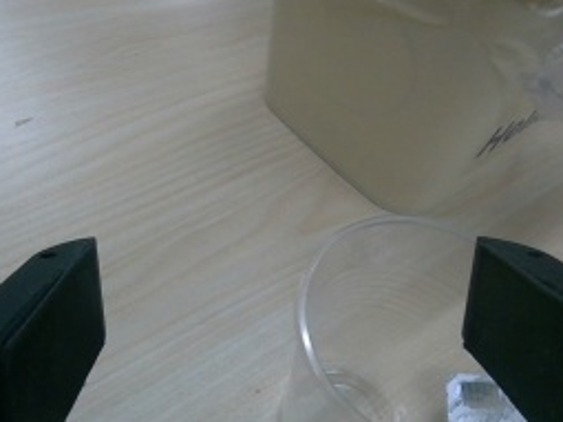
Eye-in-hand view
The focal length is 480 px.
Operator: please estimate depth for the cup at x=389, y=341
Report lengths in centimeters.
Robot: It's about 22.4 cm away.
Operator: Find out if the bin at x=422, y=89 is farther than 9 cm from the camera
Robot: yes
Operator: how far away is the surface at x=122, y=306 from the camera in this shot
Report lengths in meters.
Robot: Approximately 0.212 m.
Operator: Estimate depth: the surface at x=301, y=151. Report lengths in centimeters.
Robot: The surface at x=301, y=151 sits about 29.9 cm away.
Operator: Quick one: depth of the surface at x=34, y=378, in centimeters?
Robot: Estimated at 6.7 cm.
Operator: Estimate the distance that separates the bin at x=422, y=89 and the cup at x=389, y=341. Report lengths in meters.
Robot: 0.115 m or so.
